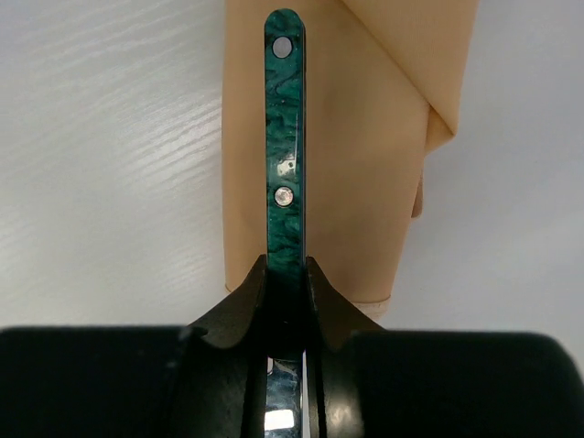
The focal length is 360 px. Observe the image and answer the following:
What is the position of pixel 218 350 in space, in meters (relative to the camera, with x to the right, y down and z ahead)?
(-0.008, 0.015, 0.041)

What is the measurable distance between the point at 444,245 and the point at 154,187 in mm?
151

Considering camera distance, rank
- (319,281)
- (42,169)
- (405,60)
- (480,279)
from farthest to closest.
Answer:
(480,279) > (42,169) > (405,60) > (319,281)

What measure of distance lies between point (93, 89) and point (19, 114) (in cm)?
3.4

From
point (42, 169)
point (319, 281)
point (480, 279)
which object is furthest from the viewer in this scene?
point (480, 279)

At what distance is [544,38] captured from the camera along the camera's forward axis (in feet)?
0.531

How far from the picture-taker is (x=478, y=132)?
0.173 meters

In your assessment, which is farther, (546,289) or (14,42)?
(546,289)

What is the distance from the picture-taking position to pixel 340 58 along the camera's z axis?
0.136 m

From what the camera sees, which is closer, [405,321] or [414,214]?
[414,214]

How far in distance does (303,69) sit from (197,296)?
0.129 m

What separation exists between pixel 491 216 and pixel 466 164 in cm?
3.3

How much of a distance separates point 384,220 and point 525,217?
0.094m

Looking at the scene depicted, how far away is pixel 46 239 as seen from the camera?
0.169m

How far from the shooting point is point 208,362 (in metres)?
0.043

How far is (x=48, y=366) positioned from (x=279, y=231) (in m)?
0.085

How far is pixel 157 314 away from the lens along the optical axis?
0.615 feet

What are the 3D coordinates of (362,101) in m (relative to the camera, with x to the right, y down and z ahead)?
(0.028, -0.046, 0.139)

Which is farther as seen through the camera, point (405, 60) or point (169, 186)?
point (169, 186)

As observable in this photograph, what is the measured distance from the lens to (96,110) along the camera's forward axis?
0.154 metres

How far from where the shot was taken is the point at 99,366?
0.101 feet

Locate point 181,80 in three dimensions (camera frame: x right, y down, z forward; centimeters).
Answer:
(-4.7, -6.0, 15.4)

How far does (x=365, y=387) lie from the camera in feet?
0.106
